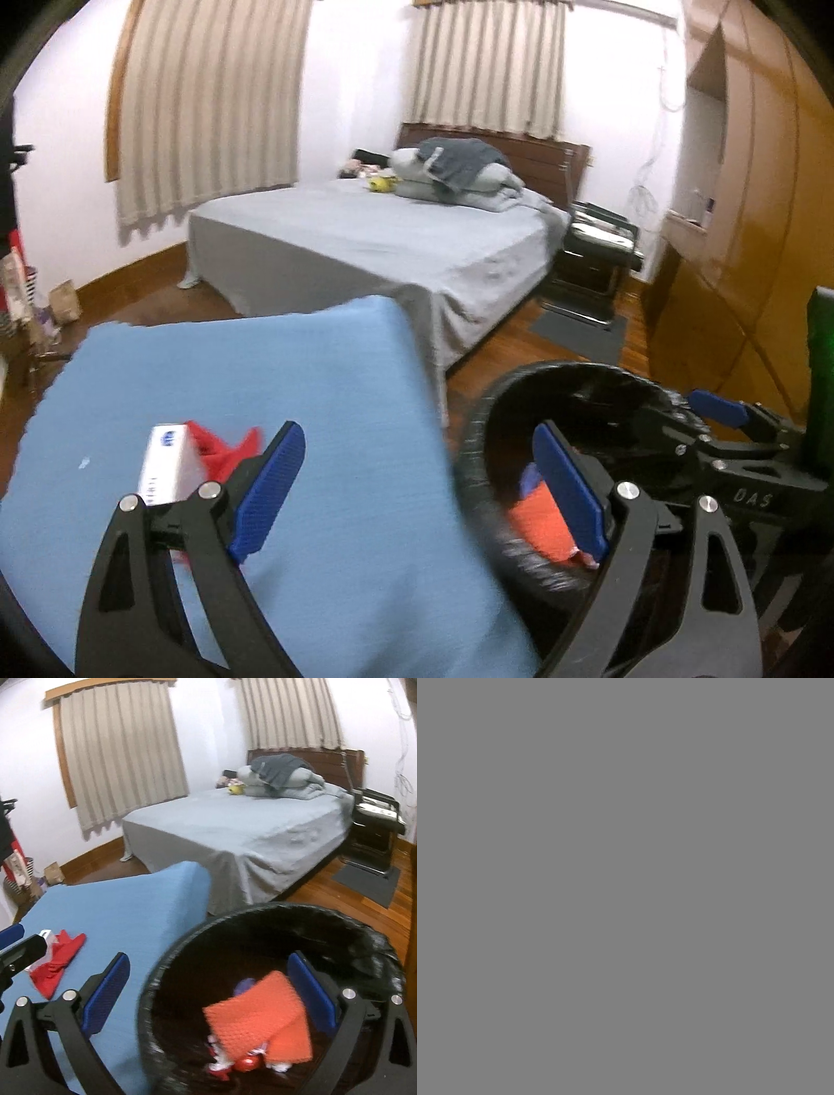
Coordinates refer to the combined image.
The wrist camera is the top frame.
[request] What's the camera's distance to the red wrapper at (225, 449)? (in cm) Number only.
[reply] 22.7
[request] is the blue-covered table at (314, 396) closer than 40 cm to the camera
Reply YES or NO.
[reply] YES
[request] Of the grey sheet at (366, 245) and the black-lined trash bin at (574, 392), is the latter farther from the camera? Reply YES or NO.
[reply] NO
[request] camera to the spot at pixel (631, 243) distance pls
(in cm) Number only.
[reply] 139.8
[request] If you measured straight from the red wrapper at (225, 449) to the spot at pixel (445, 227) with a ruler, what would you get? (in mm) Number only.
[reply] 1132
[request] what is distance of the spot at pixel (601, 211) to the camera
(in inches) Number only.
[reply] 62.7
